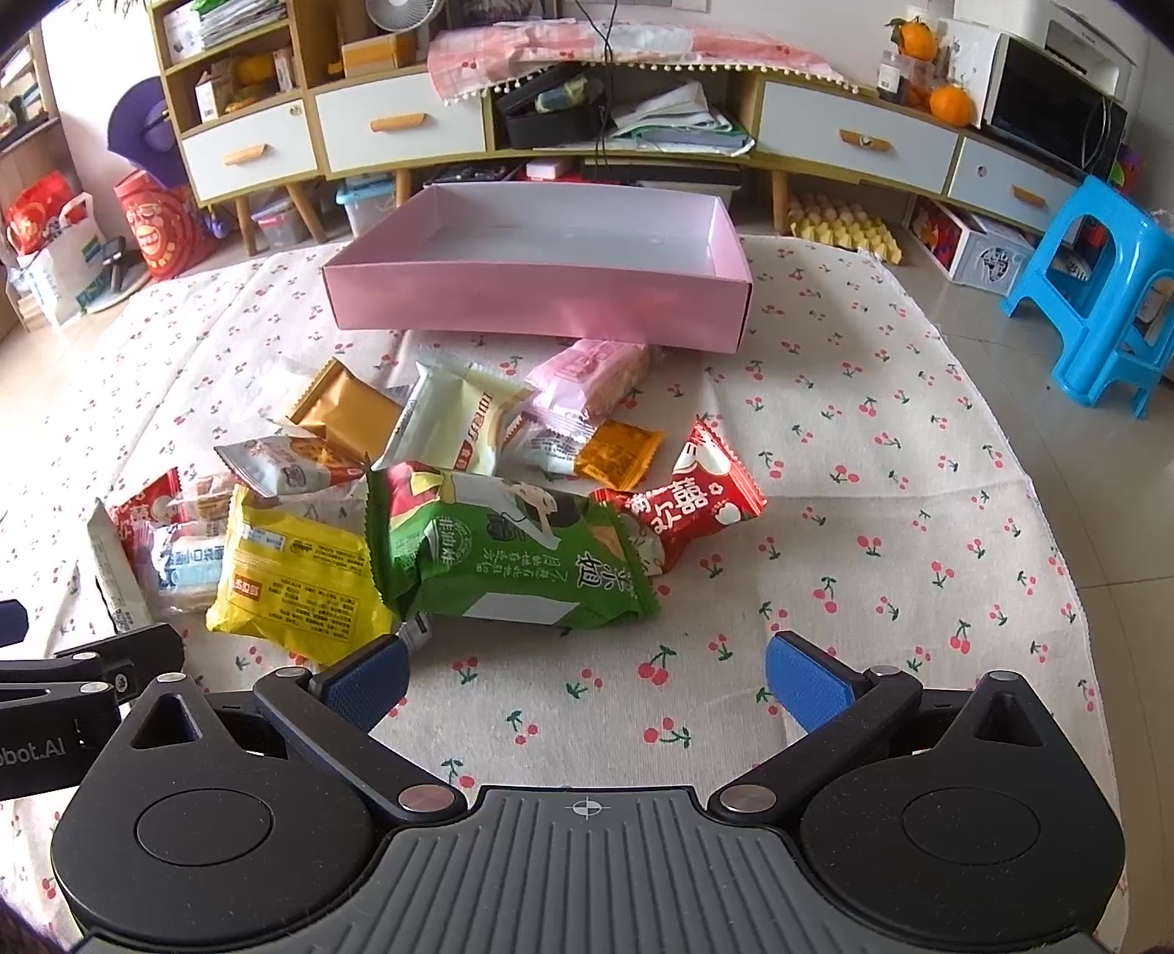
(1) Suppose a calibration error shifted a marker from the red candy packet at <690, 500> to the puffy green packet at <506, 551>. In which direction is the shift, right or left?
Solution: left
(2) To bring the red candy packet at <690, 500> into the middle of the view after focusing on the puffy green packet at <506, 551>, should I tell the operator to pan right or left?
Solution: right
